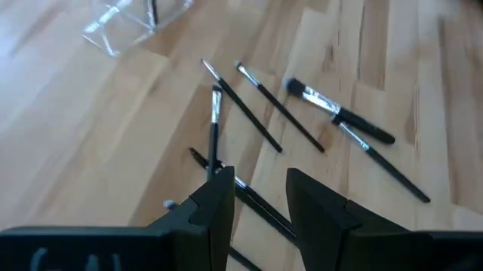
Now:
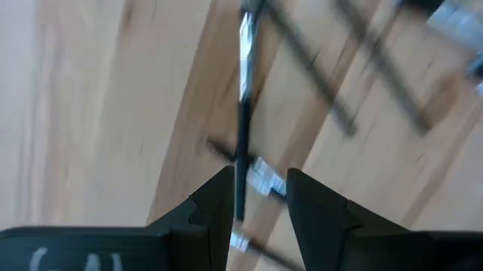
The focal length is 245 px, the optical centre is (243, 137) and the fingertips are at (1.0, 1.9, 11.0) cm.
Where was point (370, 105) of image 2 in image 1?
[287, 137]
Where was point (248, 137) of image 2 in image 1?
[217, 150]
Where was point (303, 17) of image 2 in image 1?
[242, 95]
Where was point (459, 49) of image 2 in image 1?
[323, 111]
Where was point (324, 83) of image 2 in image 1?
[258, 124]
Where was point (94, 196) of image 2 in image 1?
[94, 191]
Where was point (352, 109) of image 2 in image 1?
[278, 139]
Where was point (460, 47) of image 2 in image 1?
[323, 110]
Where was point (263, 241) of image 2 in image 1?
[229, 240]
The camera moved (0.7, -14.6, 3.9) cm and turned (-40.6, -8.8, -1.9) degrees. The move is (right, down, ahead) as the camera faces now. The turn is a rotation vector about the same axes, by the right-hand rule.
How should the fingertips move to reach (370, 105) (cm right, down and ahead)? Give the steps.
Match in image 1: (287, 137)
Lens distortion: small
Corrected for the turn = (287, 137) rotated by (40.6, 8.8, 1.9) degrees = (354, -76)
Disparity in y = -76 - 105 = -181 px
Pixels from centre = -76 - 137 = -213 px
Depth = (focal length × move down - pixels from centre × move ahead) / disparity = (245 × (-14.6) - (-213) × 3.9) / (-181) = (-3577 - (-830.7)) / (-181) = -2746.3 / (-181) = 15.2 cm
Right of the camera ≈ 8.0 cm
Down from the camera ≈ -2.1 cm
From the fingertips = (right, down, depth) - fingertips = (8.0, -2.1, 15.2) - (1.0, 1.9, 11.0) = (7.0, -4.0, 4.2) cm
Between the fingers? no
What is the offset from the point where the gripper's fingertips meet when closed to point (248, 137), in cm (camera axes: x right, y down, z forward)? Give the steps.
Match in image 1: (217, 150)
Lens distortion: small
Corrected for the turn = (217, 150) rotated by (40.6, 8.8, 1.9) degrees = (258, -52)
Disparity in y = -52 - 137 = -189 px
Pixels from centre = -52 - 137 = -189 px
Depth = (focal length × move down - pixels from centre × move ahead) / disparity = (245 × (-14.6) - (-189) × 3.9) / (-189) = (-3577 - (-737.1)) / (-189) = -2839.9 / (-189) = 15.0 cm
Right of the camera = (x - centre x) × depth / focal length = (248 - 243) × 15.0 / 245 = 0.3 cm
Down from the camera = (y - centre y) × depth / focal length = (137 - 137) × 15.0 / 245 = 0.0 cm
From the fingertips = (right, down, depth) - fingertips = (0.3, 0.0, 15.0) - (1.0, 1.9, 11.0) = (-0.7, -1.9, 4.0) cm
Between the fingers? no
